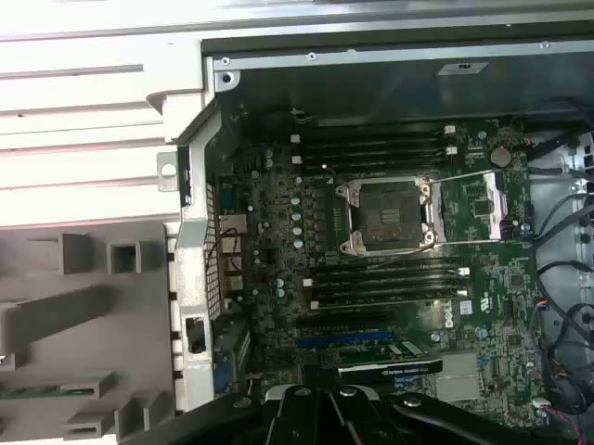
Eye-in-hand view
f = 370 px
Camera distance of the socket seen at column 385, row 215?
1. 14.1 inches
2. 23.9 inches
1
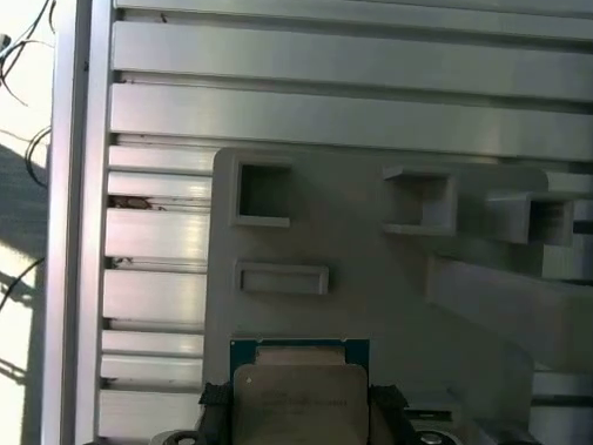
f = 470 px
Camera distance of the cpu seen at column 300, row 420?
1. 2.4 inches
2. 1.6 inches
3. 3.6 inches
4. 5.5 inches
4
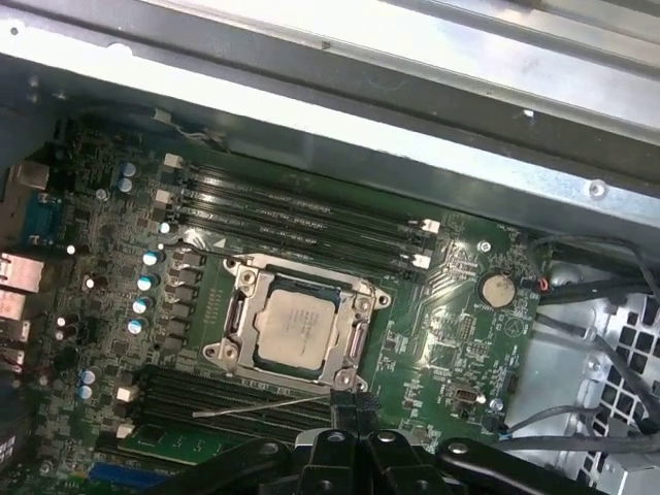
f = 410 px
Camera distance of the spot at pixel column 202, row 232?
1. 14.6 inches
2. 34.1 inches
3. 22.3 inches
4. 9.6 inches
4
